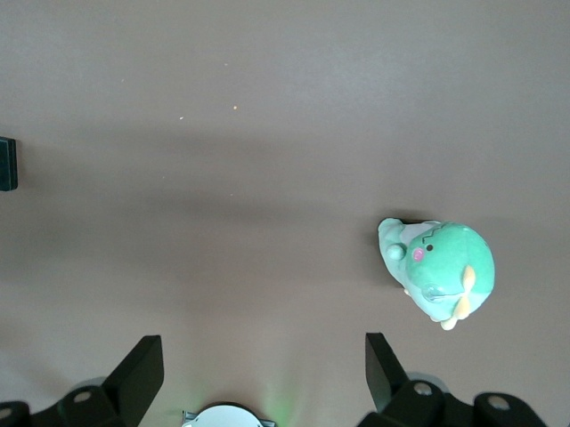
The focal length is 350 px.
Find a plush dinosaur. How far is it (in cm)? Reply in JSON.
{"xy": [442, 264], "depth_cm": 39.9}
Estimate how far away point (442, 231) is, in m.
0.414
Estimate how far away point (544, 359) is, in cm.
63.5
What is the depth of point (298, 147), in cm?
52.6
